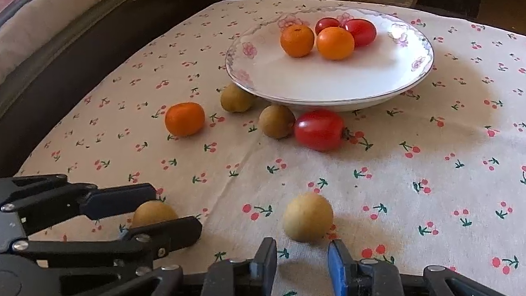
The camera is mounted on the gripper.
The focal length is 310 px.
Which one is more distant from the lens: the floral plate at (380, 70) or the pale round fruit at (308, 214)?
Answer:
The floral plate.
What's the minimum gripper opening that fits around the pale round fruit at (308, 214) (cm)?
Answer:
Approximately 2.6 cm.
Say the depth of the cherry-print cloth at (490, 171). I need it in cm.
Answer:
Approximately 19.1 cm.
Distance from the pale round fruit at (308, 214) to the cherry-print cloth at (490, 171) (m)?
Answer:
Approximately 0.137 m.
